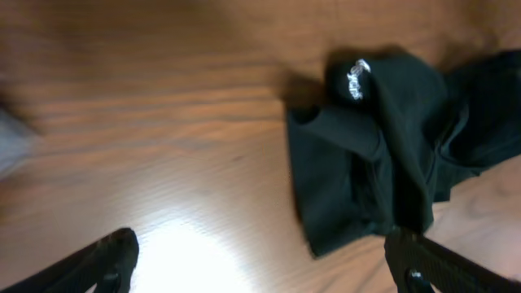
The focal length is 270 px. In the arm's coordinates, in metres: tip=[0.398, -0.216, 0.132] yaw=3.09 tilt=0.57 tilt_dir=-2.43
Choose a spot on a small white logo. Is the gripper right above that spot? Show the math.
Small white logo: at (361, 66)
Where the gripper would land: (193, 177)
Offset right in the image ≈ 0.144 m
Offset up in the image ≈ 0.097 m
Image right, in the arm's axes = (cos(yaw), sin(yaw)) = (cos(3.09), sin(3.09)) = (-0.999, 0.052)
Image up, in the arm's axes = (-sin(yaw), cos(yaw)) = (-0.052, -0.999)
Move = offset right × image right + offset up × image up = 0.144 × (-0.999, 0.052) + 0.097 × (-0.052, -0.999) = (-0.149, -0.089) m
Target = tip + move = (0.398, -0.216) + (-0.149, -0.089) = (0.249, -0.305) m
Length of the move = √((-0.149)² + (-0.089)²) = 0.174 m
Lined up (within 0.02 m)? 0.174 ≥ 0.02, so no
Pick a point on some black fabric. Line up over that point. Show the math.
Black fabric: at (378, 165)
Where the gripper would land: (193, 177)
Offset right in the image ≈ 0.176 m
Offset up in the image ≈ 0.004 m
Image right, in the arm's axes = (cos(yaw), sin(yaw)) = (cos(3.09), sin(3.09)) = (-0.999, 0.052)
Image up, in the arm's axes = (-sin(yaw), cos(yaw)) = (-0.052, -0.999)
Move = offset right × image right + offset up × image up = 0.176 × (-0.999, 0.052) + 0.004 × (-0.052, -0.999) = (-0.176, 0.005) m
Target = tip + move = (0.398, -0.216) + (-0.176, 0.005) = (0.222, -0.211) m
Length of the move = √((-0.176)² + 0.005²) = 0.176 m
Lined up before the move (within 0.02 m)? 0.176 ≥ 0.02, so no
